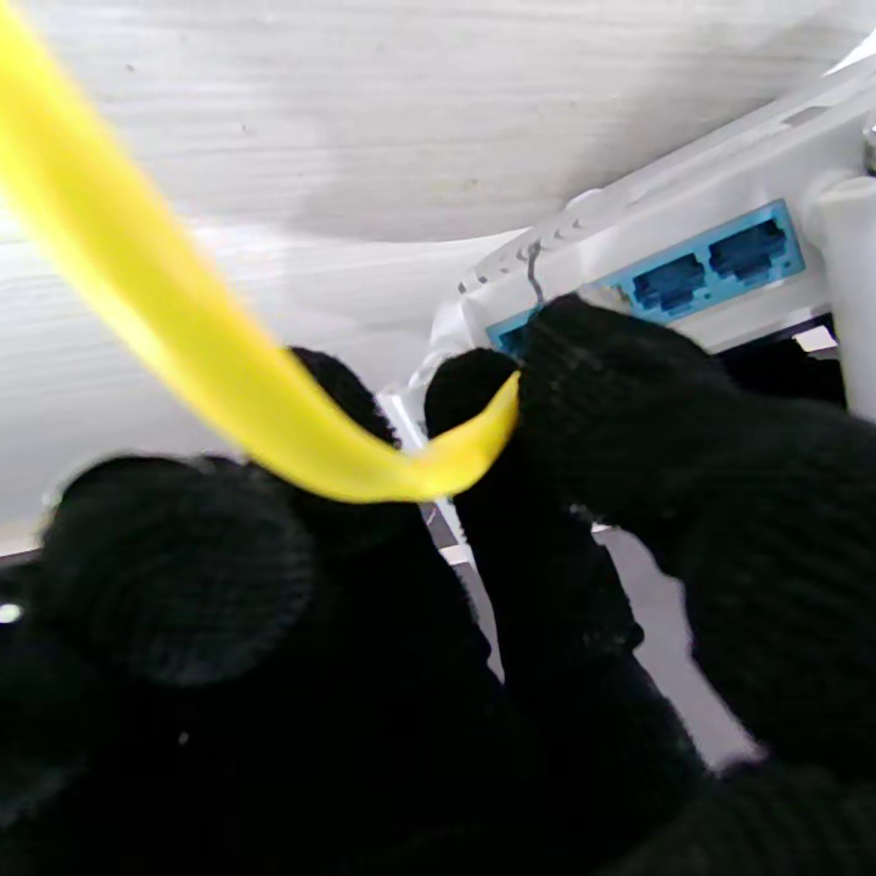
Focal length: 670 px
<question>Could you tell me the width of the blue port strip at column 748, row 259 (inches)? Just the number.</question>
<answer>0.5</answer>
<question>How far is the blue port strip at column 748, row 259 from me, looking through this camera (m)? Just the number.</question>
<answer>0.114</answer>
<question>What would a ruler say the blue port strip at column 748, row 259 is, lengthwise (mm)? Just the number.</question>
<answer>30</answer>
